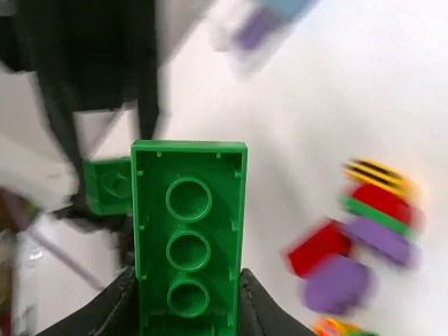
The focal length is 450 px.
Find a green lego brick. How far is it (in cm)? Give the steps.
Location: (189, 185)
Edges: (135, 242), (241, 242)
Apparent span = 241 - 135 = 106 px
Physical span ≈ 3.1 cm
Distance = focal length · physical span / apparent span = 450 · 3.1 / 106 = 13.2 cm
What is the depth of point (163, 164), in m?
0.12
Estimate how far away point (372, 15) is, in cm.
50.5
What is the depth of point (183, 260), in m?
0.13
